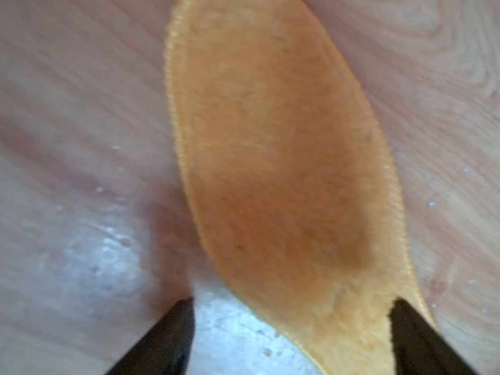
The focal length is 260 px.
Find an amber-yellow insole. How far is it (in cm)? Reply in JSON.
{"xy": [290, 179], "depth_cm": 9.8}
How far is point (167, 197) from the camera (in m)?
0.091
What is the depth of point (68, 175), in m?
0.082
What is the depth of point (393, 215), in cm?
11.4
